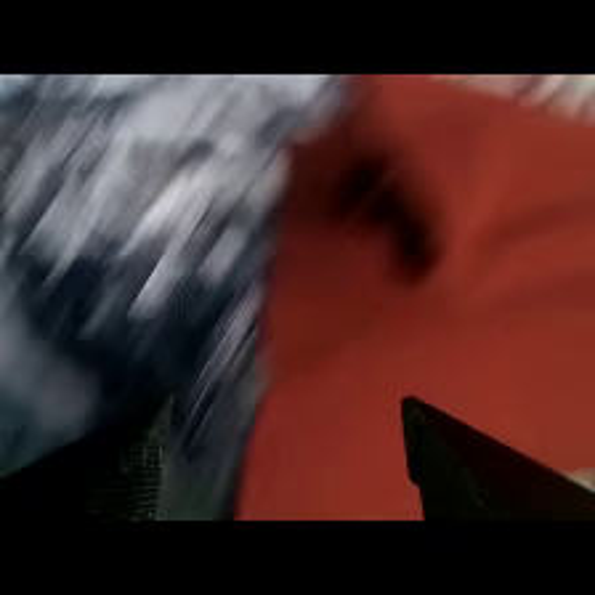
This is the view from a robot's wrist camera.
Operator: Is the spot at (x=436, y=115) less than 10 cm out from the lens? Write 1 for yes and 0 for no.
Robot: 0
Operator: If I'm looking through this camera, how far away is the spot at (x=221, y=123) in cm?
Robot: 24.2 cm
Operator: Depth estimate for the spot at (x=181, y=333), please. Give it in cm.
Robot: 26.9 cm
Operator: Depth estimate for the spot at (x=128, y=88), please. Give it in cm.
Robot: 21.9 cm
Operator: Tell me the distance from the camera to the spot at (x=134, y=235). Give it in cm.
Robot: 24.2 cm
Operator: Let me know the depth of the spot at (x=41, y=341). Give it in cm.
Robot: 24.0 cm
Operator: Depth to the spot at (x=229, y=221), please. Give it in cm.
Robot: 25.9 cm
Operator: How far apart, point to point, are the spot at (x=181, y=333) and the spot at (x=41, y=341) in cm?
Robot: 5.7 cm
